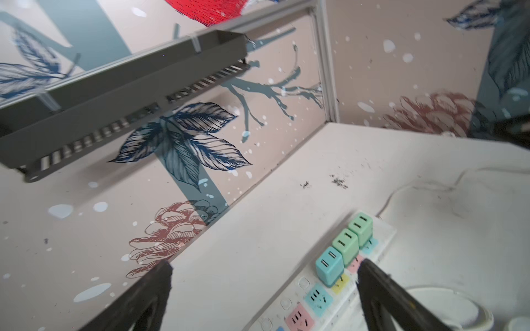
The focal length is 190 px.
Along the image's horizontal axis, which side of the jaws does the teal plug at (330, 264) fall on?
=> Right.
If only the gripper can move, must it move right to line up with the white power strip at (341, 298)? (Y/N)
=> Y.
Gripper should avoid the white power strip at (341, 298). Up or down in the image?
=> Up.
